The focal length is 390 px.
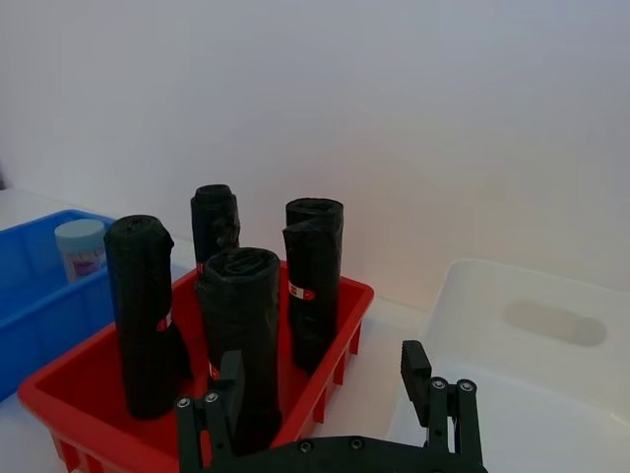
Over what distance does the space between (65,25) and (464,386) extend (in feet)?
2.224

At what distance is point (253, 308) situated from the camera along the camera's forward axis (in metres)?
0.216

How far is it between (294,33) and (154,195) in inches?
13.16

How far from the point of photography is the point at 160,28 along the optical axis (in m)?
0.483

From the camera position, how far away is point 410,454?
10.8cm

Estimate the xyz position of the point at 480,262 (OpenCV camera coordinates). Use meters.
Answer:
(0.149, 0.023, 0.344)

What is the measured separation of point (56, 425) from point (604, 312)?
1.330 ft

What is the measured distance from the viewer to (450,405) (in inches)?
5.53

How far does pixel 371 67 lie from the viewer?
0.394 m

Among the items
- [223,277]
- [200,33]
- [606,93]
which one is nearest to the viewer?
[223,277]

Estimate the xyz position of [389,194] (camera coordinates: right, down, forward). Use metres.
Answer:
(0.085, -0.048, 0.437)

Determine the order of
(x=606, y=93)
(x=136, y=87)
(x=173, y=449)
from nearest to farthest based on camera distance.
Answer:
1. (x=173, y=449)
2. (x=606, y=93)
3. (x=136, y=87)

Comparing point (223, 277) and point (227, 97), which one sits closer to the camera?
point (223, 277)

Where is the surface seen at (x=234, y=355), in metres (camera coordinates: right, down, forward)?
(-0.032, 0.049, 0.159)

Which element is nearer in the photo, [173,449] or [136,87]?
[173,449]

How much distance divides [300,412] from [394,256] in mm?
260

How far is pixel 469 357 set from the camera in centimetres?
37.1

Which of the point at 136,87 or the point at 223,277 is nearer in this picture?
the point at 223,277

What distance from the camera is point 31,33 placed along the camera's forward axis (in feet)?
1.907

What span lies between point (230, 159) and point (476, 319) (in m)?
0.353

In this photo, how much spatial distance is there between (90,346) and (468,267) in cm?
31.2

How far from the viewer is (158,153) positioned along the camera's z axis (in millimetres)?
565

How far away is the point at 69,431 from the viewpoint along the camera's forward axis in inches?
8.80
